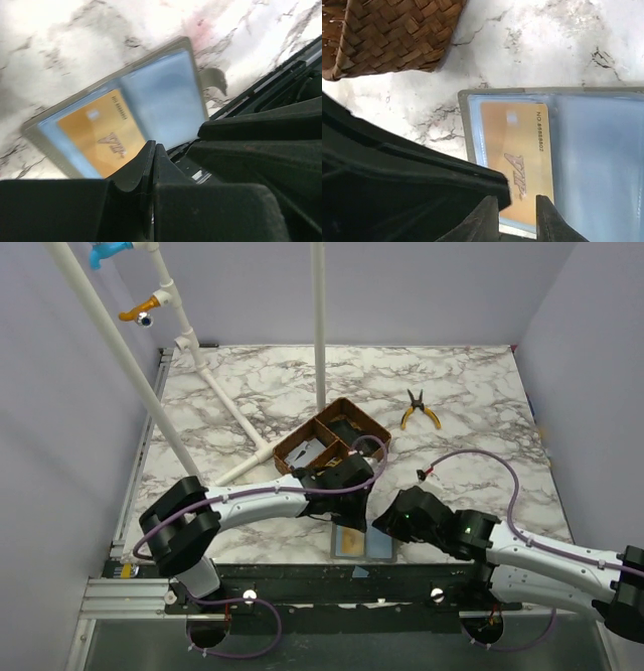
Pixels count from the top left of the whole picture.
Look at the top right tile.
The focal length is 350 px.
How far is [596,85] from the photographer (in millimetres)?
191

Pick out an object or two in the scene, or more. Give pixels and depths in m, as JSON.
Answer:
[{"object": "orange credit card", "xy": [520, 152], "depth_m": 0.225}]

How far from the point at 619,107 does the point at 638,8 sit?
0.051 meters

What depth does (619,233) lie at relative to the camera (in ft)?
0.571

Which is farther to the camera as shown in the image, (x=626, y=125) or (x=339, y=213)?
(x=626, y=125)

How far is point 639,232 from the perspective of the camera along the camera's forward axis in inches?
6.46

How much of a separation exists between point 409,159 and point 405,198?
0.016 meters

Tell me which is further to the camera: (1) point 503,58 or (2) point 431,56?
(2) point 431,56

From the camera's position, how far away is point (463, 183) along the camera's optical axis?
15.6cm

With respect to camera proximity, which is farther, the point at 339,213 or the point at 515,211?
the point at 515,211

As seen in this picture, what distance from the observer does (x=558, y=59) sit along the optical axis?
8.04 inches

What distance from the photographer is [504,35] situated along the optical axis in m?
0.228

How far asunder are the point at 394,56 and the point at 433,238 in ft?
0.419

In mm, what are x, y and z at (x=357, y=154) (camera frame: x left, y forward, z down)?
(44, 127, 12)

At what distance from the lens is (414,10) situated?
0.223 metres

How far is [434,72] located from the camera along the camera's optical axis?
28.2 cm

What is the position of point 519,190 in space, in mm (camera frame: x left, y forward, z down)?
(-25, 233, 47)

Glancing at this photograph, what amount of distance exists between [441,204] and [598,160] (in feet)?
0.281
